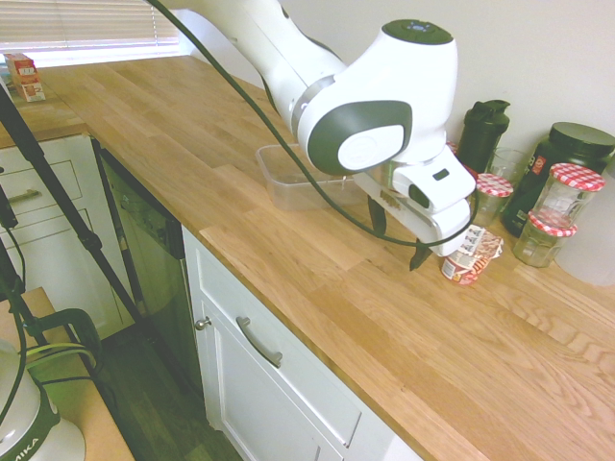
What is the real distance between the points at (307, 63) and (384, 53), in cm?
9.2
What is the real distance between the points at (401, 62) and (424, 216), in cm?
19.7
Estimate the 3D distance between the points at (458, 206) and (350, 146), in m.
0.17
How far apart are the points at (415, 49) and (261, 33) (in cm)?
15.1
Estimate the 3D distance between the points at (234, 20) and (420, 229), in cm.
32.0
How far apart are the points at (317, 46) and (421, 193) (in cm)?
20.2
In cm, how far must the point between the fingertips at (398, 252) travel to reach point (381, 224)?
5.3
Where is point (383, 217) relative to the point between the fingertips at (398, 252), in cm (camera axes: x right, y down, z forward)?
-2.6, -5.6, -1.1
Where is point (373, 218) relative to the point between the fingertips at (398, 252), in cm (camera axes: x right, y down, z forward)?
-4.2, -5.5, -0.5
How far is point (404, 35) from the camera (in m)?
0.34
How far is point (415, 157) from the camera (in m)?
0.42
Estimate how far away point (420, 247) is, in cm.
52.3
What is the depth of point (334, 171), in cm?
37.9
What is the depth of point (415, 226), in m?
0.49
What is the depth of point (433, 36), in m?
0.34
